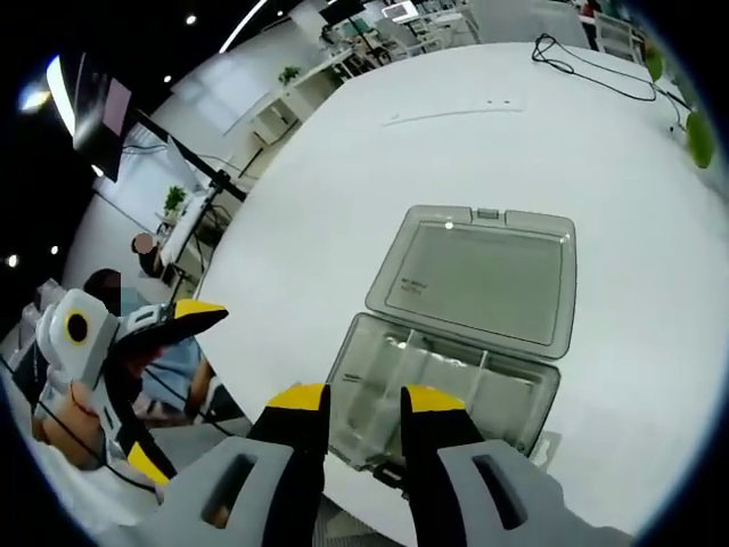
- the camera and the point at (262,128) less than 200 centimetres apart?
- Nope
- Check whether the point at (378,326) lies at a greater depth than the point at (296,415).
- Yep
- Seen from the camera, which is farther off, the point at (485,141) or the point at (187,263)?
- The point at (187,263)
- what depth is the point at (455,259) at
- 19.5 centimetres
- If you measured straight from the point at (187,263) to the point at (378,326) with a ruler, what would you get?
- 271.5 centimetres
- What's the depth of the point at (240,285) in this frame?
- 42.7 centimetres
